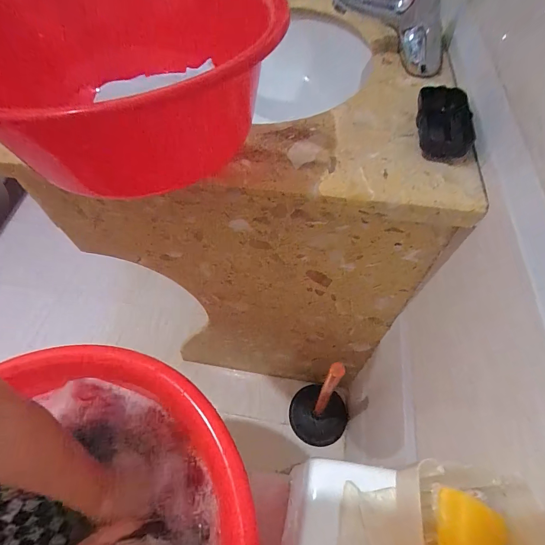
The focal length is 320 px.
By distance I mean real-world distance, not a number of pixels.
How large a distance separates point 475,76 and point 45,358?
67.5 cm

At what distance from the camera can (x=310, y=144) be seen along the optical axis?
1.220 ft

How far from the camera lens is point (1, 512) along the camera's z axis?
1.358ft

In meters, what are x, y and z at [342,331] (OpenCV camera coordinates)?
(0.140, 0.117, 0.648)

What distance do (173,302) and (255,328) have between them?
2.261 feet

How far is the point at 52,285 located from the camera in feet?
4.494

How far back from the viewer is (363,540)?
234 millimetres

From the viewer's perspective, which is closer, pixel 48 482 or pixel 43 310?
pixel 48 482

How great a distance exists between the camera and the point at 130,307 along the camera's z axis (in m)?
1.353

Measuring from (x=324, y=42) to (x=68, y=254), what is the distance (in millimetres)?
1241

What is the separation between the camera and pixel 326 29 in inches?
26.22

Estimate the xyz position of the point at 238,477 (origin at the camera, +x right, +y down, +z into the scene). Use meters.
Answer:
(-0.040, 0.244, 0.386)

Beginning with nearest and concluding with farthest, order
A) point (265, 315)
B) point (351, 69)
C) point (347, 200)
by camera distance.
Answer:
point (347, 200)
point (265, 315)
point (351, 69)

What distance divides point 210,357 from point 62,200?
25.77 inches

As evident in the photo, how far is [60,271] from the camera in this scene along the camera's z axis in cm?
136.8

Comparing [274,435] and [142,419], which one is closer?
[142,419]

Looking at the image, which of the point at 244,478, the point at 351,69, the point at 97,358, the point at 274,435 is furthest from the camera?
the point at 274,435

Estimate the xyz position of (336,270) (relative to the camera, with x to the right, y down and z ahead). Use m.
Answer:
(0.095, -0.004, 0.482)

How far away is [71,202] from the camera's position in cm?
45.0

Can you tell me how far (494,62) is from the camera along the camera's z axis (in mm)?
352

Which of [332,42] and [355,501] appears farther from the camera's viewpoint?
[332,42]

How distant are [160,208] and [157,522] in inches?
16.11

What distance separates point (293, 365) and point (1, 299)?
1268mm
